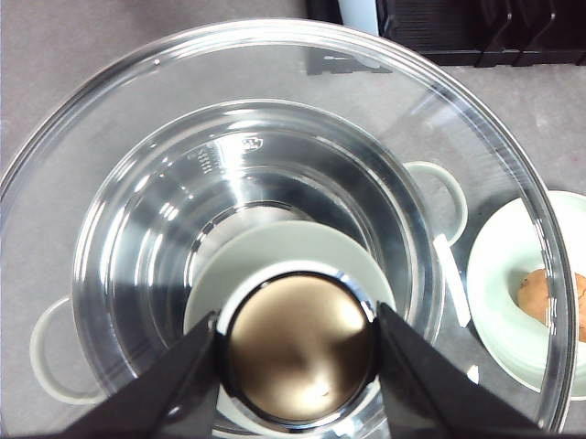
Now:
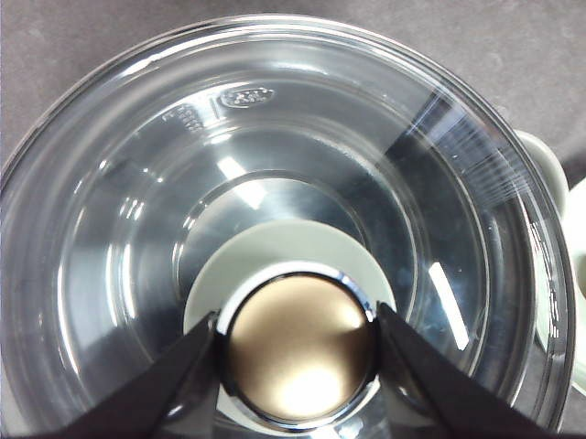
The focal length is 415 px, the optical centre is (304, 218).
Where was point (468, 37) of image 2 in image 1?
[406, 110]
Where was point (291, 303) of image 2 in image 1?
moved
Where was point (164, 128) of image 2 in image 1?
[187, 165]
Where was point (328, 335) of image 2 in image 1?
moved
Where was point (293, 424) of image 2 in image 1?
moved
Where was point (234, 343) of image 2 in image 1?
moved
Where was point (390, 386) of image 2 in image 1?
on the gripper
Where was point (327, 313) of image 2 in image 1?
moved
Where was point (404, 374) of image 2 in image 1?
on the gripper
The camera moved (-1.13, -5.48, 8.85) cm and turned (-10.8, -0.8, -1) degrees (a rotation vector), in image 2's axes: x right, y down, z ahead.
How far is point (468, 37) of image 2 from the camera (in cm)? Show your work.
Match in image 1: (406, 110)
Lens distortion: small
Without the rotation = (406, 110) rotated by (10.8, 0.8, 1) degrees = (422, 23)
Shift in x = 422 - 468 = -46 px
Pixels from centre = 422 - 304 = 118 px
Depth = (focal length * move right - pixels from centre * move ahead) / shift = (415 * (-1.13) - 118 * 8.85) / (-46) = (-468.95 - 1044.3) / (-46) = -1513.25 / (-46) = 32.9 cm
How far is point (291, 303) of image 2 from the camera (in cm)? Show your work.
Match in image 1: it moved, so can't triangulate
Depth ~ 9.4 cm
